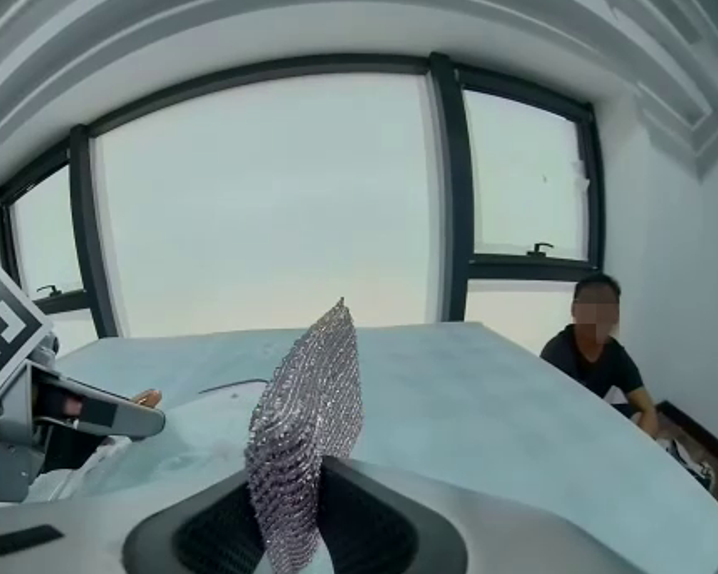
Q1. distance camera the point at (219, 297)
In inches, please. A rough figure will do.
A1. 40 inches

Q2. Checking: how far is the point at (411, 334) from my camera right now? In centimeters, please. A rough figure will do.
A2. 69 centimeters

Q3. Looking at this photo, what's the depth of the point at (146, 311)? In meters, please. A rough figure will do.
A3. 0.97 meters

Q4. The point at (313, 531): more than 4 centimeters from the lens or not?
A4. Yes

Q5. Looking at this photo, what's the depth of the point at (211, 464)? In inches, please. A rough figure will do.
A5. 8 inches

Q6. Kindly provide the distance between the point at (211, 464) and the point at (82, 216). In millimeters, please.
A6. 1395 millimeters

